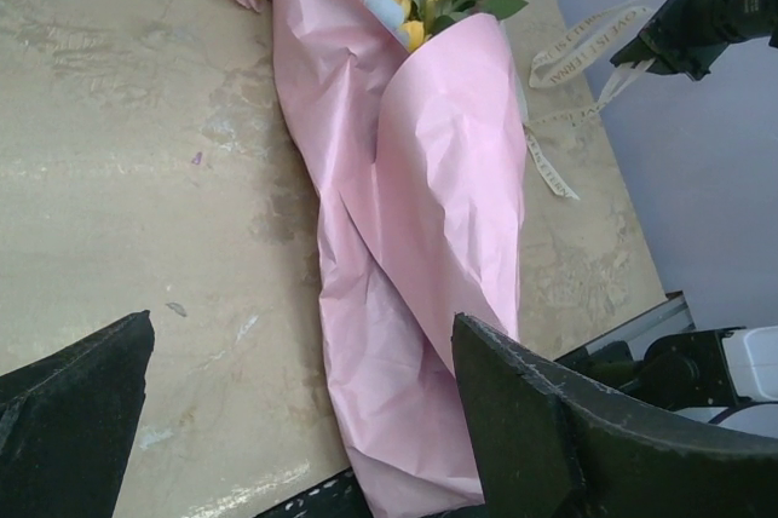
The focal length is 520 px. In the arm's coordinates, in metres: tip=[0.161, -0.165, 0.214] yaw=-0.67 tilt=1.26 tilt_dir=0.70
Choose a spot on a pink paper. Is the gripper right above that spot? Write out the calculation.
Pink paper: pixel (405, 124)
Spot straight below the gripper: (131, 381)
Offset right in the image ≈ 0.129 m
Offset up in the image ≈ 0.164 m
Image right, in the arm's axes = (cos(yaw), sin(yaw)) = (cos(-0.67), sin(-0.67)) = (0.784, -0.621)
Image up, in the arm's axes = (-sin(yaw), cos(yaw)) = (0.621, 0.784)
Move = offset right × image right + offset up × image up = 0.129 × (0.784, -0.621) + 0.164 × (0.621, 0.784) = (0.203, 0.048) m
Target = tip + move = (0.161, -0.165) + (0.203, 0.048) = (0.364, -0.117) m
Distance to move = √(0.203² + 0.048²) = 0.209 m
Lined up (within 0.02 m)? 0.209 ≥ 0.02, so no
